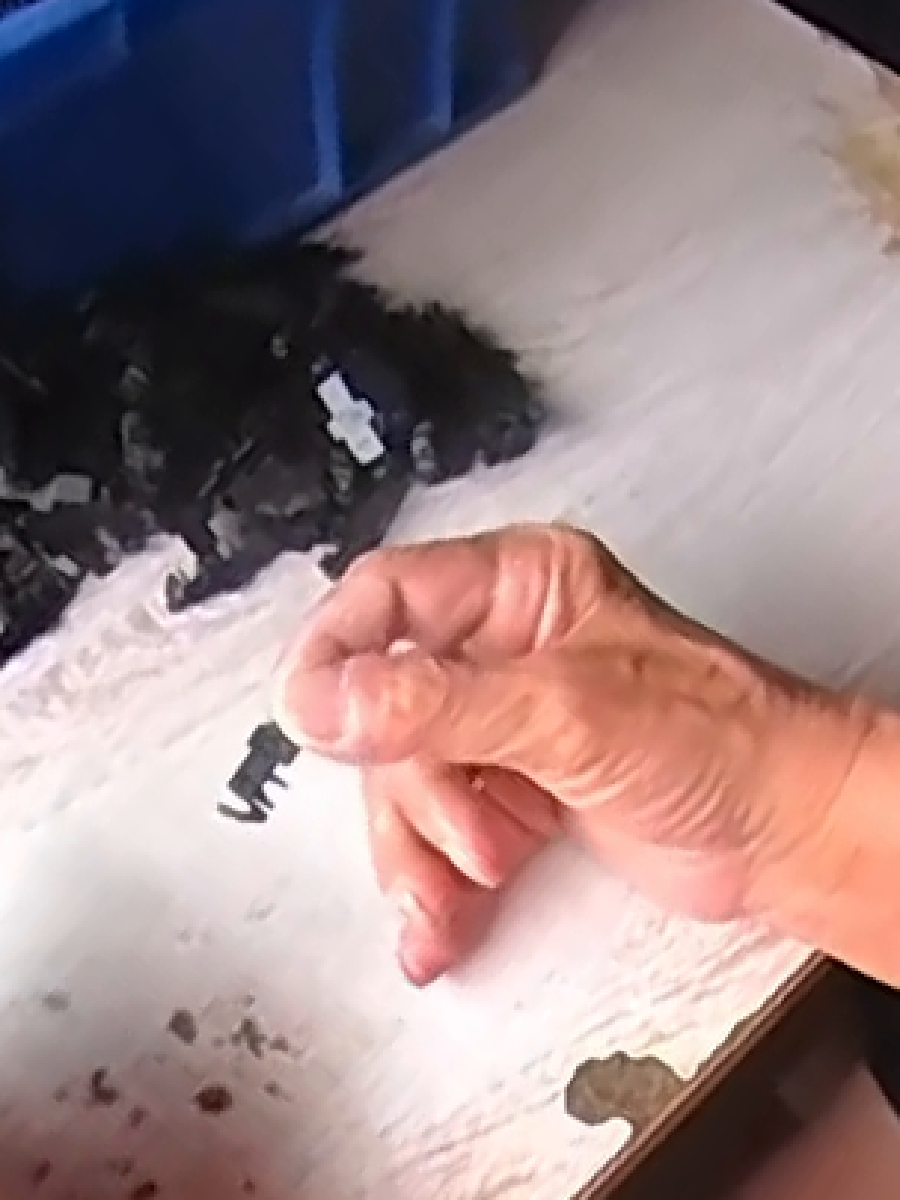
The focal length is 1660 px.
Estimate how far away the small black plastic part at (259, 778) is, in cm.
35.7
